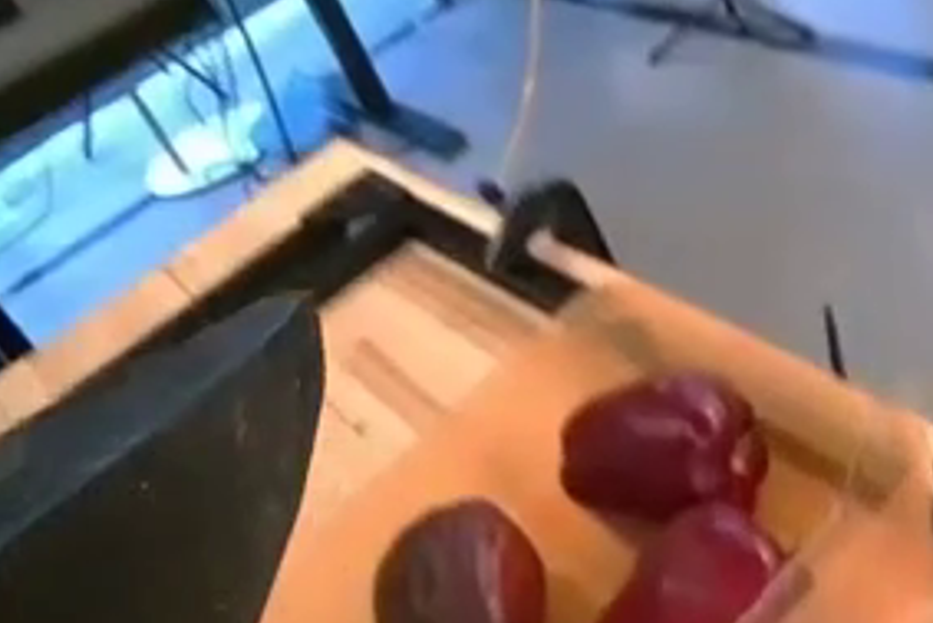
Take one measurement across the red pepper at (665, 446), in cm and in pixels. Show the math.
Physical span ≈ 8.5 cm
Endpoints: (562, 446), (766, 446)
Span in pixels = 766 - 562 = 204 px
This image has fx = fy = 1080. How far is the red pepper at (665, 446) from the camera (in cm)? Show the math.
Distance from the camera = focal length × physical span / span in pixels = 1080 × 8.5 / 204 = 45.0 cm
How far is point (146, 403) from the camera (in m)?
0.079
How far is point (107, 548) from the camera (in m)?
0.069
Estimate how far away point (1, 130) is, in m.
0.849
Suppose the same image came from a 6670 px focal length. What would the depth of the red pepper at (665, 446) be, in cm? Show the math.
Distance from the camera = focal length × physical span / span in pixels = 6670 × 8.5 / 204 = 277.9 cm
